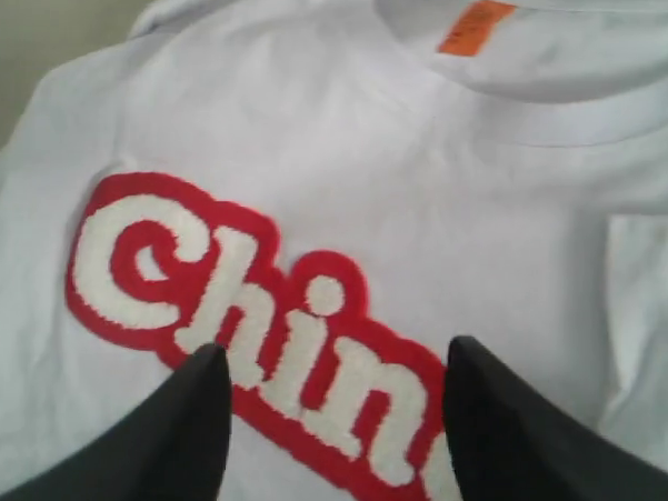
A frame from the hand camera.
Nearer to camera: the orange neck tag at (476,27), or pixel (39,233)? The orange neck tag at (476,27)
How far from pixel (39,233) is pixel (400,262)? About 196 millimeters
How long would a straight line from pixel (130,317) to the orange neck tag at (476,27) be? About 206 millimeters
